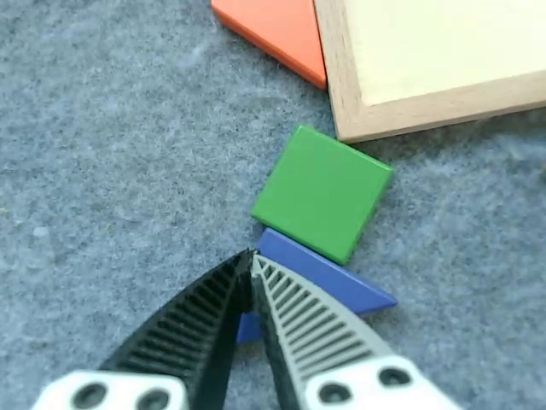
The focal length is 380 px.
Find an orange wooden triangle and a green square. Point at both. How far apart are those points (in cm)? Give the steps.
Orange wooden triangle: at (279, 26), depth ≈ 13.1 cm
Green square: at (319, 196), depth ≈ 12.5 cm
Gap across the image ≈ 5.9 cm
Depth gap = 13.1 − 12.5 = 0.6 cm
Total distance = √(gap across the image² + depth gap²) = √(5.9² + 0.6²) = 5.9 cm
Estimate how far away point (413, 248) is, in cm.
13.0
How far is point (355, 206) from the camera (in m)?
0.12
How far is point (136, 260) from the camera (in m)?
0.14
